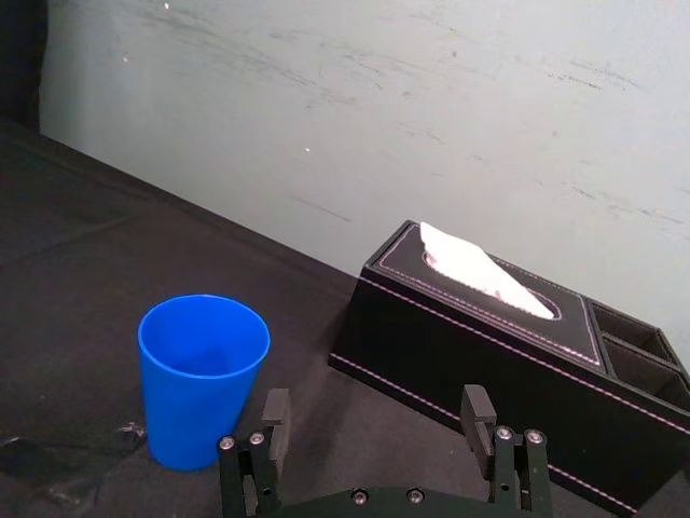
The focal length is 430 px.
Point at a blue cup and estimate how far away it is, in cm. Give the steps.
Position in the image: (205, 344)
Edge pixels: (200, 295), (214, 459)
Size in the image = sqrt((214 - 200)^2 + (459 - 295)^2) = 165 px
Actual size ≈ 9.1 cm
Depth = focal length * actual size / size in the image = 430 * 9.1 / 165 = 23.7 cm
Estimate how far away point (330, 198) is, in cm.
73.3
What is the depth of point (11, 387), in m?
0.243
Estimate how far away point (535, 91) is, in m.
0.570
